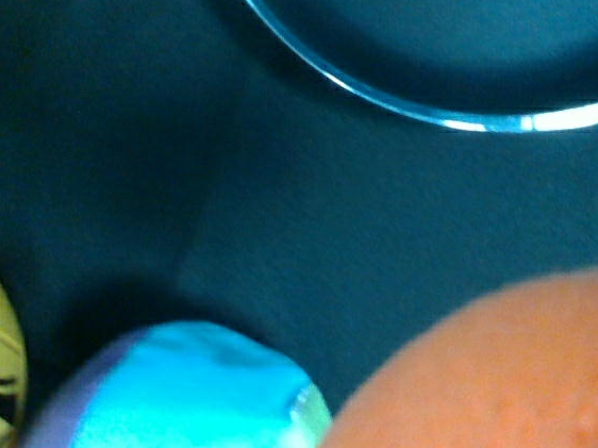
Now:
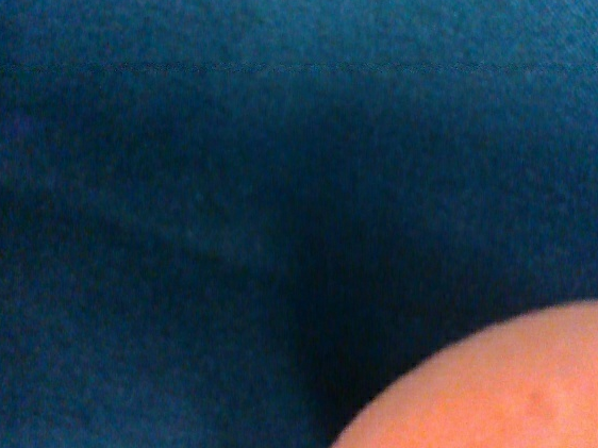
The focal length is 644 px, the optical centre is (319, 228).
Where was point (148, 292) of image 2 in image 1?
out of view
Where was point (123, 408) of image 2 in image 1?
out of view
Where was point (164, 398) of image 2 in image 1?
out of view
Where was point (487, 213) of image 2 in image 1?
out of view
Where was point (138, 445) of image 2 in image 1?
out of view
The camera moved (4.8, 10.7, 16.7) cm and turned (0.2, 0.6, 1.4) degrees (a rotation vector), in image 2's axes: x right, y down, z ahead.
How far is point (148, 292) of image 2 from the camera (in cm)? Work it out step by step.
Match in image 1: out of view, so can't triangulate
Depth ≈ 9.8 cm
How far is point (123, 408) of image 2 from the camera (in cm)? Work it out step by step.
Match in image 1: out of view, so can't triangulate
Depth ≈ 9.8 cm
